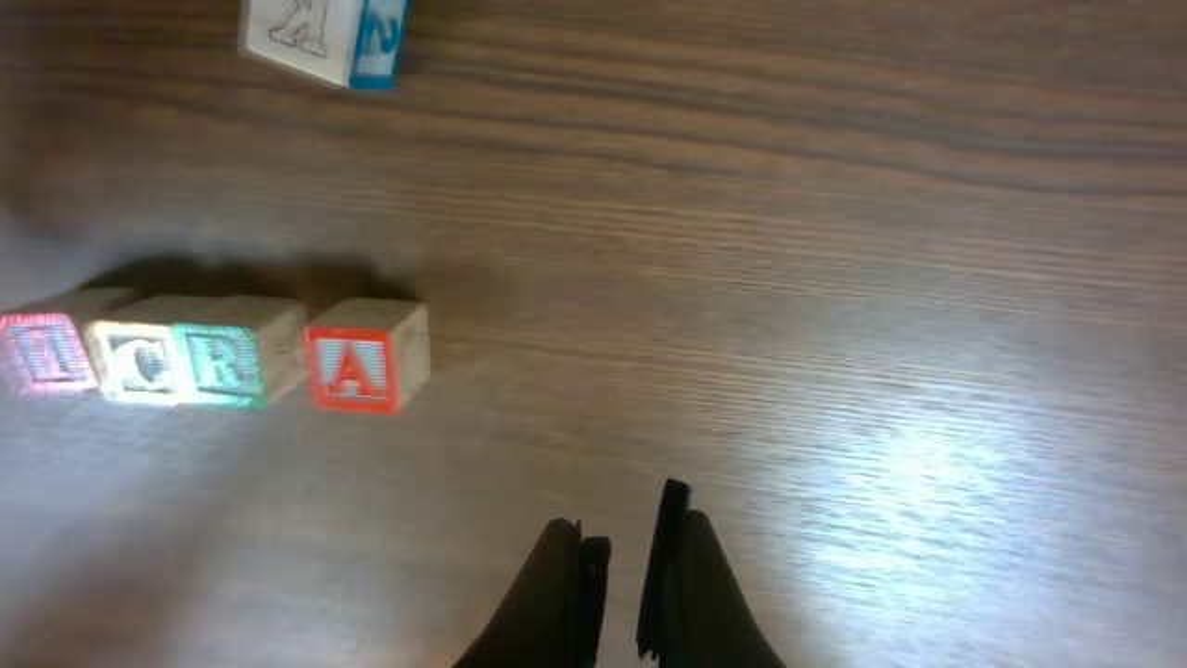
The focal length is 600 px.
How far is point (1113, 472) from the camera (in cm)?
21.3
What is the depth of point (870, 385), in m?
0.211
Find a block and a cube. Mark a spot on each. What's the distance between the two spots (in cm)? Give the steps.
Block: at (368, 334), depth ≈ 19.3 cm
Cube: at (43, 353), depth ≈ 21.0 cm
Offset across the image ≈ 12.1 cm
Depth offset = 21.0 − 19.3 = 1.7 cm
Distance = √(offset across the image² + depth offset²) = √(12.1² + 1.7²) = 12.2 cm
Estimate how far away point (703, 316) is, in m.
0.209
